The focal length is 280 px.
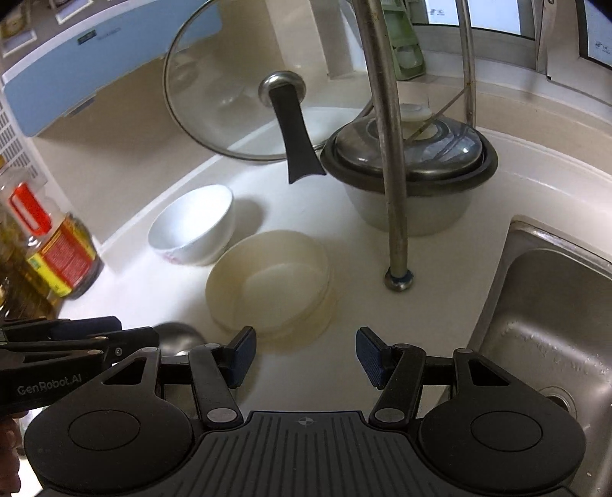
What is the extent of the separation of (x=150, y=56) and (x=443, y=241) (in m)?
0.414

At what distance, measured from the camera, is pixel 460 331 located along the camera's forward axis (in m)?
0.219

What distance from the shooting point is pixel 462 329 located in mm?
219

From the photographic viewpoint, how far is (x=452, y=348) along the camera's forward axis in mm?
211

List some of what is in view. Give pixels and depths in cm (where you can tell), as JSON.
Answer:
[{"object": "sink", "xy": [551, 325]}, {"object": "white bowl", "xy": [191, 226], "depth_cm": 37.7}, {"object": "covered pot", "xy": [409, 176]}, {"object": "rack leg", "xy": [394, 191], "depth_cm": 19.1}, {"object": "cream plastic bowl", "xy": [268, 279], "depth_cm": 31.5}, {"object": "glass lid", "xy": [268, 80]}]

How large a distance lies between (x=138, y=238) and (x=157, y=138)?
6.26 inches

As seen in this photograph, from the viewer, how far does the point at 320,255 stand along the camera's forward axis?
25.8cm

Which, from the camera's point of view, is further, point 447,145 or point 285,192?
point 285,192

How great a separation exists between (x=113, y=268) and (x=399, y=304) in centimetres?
40.5

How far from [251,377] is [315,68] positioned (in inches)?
20.35

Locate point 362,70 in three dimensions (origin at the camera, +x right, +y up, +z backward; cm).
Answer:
(12.2, 39.3, -46.9)

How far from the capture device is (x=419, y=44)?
36.0cm

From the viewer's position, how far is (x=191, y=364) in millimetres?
80

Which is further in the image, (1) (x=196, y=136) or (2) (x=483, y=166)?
(1) (x=196, y=136)

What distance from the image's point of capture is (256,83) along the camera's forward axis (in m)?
0.452

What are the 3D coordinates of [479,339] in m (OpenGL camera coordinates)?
(0.161, -0.066, -0.220)

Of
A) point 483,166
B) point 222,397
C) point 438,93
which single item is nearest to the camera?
point 222,397

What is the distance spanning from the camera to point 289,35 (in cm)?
41.4
